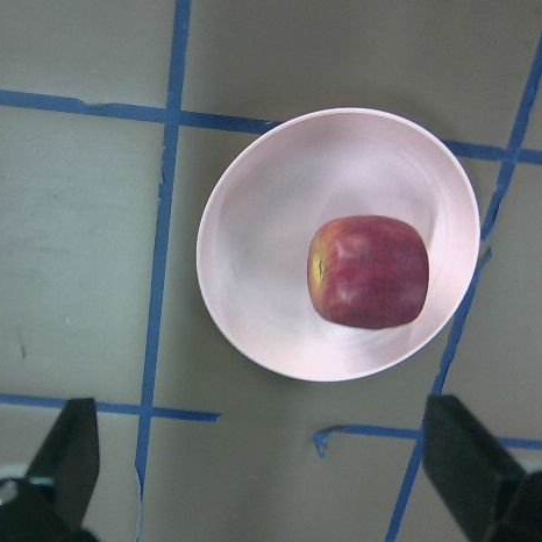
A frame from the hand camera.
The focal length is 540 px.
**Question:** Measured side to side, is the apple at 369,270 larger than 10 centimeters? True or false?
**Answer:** false

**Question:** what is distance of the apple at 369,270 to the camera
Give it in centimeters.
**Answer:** Along the camera's viewing axis, the apple at 369,270 is 32.2 centimeters out.

